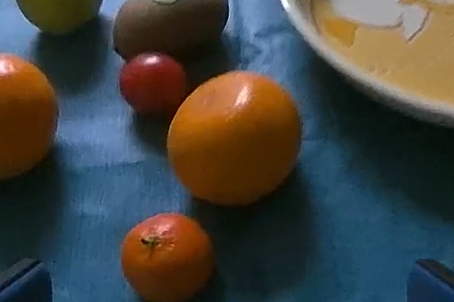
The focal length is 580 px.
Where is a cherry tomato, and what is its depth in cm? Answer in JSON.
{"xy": [153, 84], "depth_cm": 27.8}
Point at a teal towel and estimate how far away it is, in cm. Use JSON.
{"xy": [372, 241], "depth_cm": 23.9}
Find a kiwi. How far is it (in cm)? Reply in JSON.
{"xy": [172, 16], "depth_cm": 29.0}
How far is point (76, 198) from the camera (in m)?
0.267
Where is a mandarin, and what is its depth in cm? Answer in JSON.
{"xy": [168, 258], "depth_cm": 21.7}
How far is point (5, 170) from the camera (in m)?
0.257
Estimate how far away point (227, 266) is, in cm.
23.8
